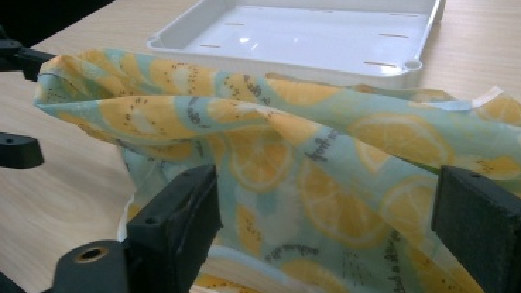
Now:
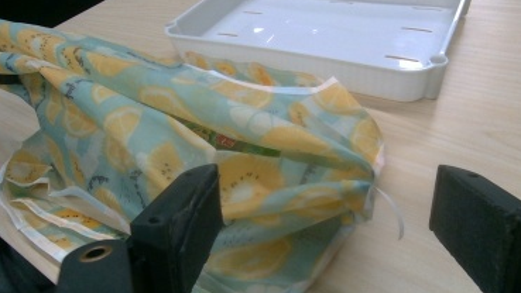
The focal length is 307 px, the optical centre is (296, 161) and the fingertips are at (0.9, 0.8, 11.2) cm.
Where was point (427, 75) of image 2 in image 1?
[403, 79]
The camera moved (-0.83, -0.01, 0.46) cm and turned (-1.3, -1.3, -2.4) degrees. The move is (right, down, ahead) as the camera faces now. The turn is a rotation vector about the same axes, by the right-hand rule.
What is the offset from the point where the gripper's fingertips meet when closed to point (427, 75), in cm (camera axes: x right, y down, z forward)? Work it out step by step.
Match in image 1: (403, 79)
Lens distortion: small
With the camera's turn undone = (403, 79) rotated by (1.3, 1.3, 2.4) degrees = (415, 76)
Disparity in x = 415 - 427 = -12 px
Pixels from centre = 415 - 296 = 119 px
Depth = (focal length × move right - pixels from centre × move ahead) / disparity = (307 × (-0.83) - 119 × 0.46) / (-12) = (-254.81 - 54.74) / (-12) = -309.55 / (-12) = 25.8 cm
Right of the camera = (x - centre x) × depth / focal length = (427 - 296) × 25.8 / 307 = 11.0 cm
Down from the camera = (y - centre y) × depth / focal length = (75 - 161) × 25.8 / 307 = -7.2 cm
Offset = (right, down, depth) - fingertips = (11.0, -7.2, 25.8) - (0.9, 0.8, 11.2) = (10.1, -8.0, 14.6) cm
Is that point where the fingertips would close? no
